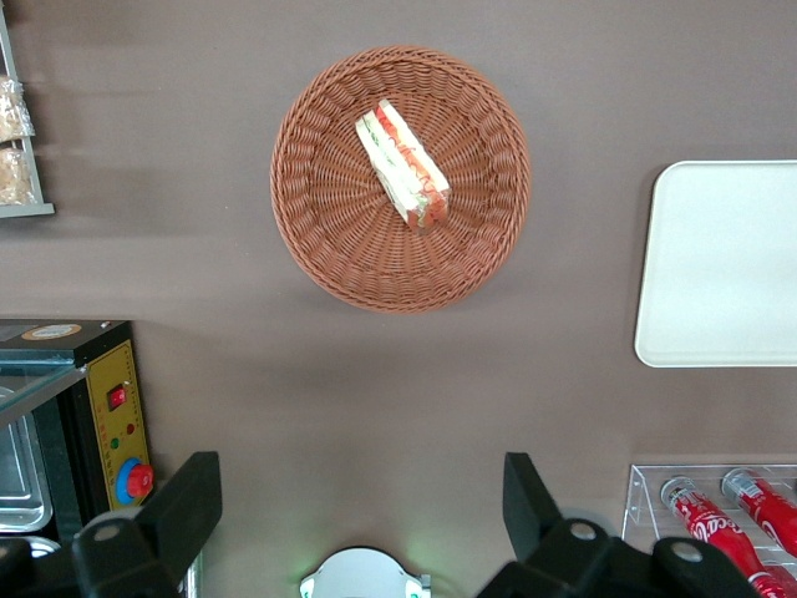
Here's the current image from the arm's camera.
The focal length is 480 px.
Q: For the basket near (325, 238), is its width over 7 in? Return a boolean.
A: true
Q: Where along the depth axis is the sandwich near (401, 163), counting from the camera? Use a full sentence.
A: The camera is separated from the sandwich near (401, 163) by 19.4 in.
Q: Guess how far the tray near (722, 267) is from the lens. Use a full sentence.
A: From where the picture was taken, the tray near (722, 267) is about 23.9 in away.
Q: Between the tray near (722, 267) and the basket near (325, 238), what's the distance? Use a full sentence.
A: Going straight from the tray near (722, 267) to the basket near (325, 238) covers 19.8 in.
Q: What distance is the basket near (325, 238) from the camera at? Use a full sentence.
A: The basket near (325, 238) appears at a camera distance of 23.5 in.
